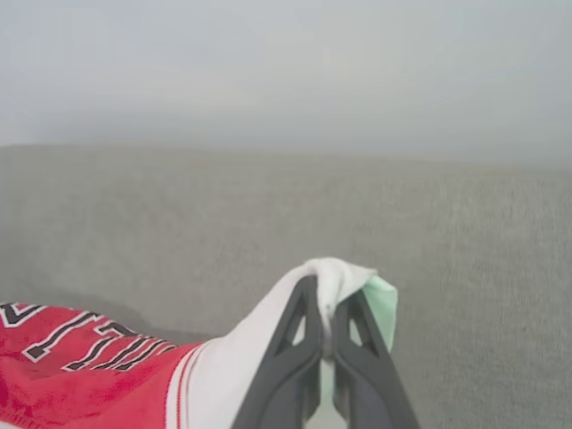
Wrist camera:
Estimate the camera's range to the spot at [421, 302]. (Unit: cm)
I'd estimate 30.1 centimetres.
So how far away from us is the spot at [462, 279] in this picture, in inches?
That's 12.0 inches.
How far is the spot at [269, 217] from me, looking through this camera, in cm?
It's about 38.8 centimetres away.
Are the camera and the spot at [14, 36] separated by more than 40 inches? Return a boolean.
False
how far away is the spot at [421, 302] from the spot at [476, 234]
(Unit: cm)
Just about 7.2 centimetres.
